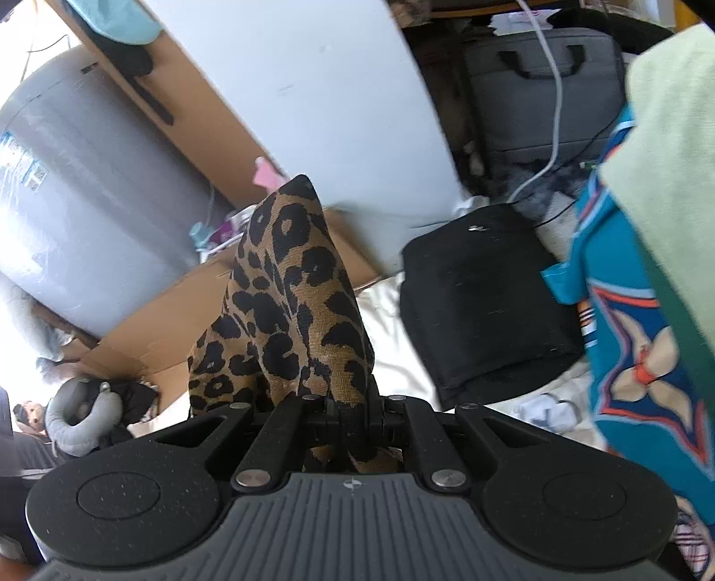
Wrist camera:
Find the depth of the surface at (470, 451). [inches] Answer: 2.8 in
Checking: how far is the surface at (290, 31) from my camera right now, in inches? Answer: 11.8 in
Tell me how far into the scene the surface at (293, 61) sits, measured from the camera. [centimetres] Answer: 33.4 cm
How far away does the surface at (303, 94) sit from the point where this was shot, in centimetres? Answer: 37.2 cm
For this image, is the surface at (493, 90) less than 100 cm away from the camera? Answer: Yep
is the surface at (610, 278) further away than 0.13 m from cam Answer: Yep
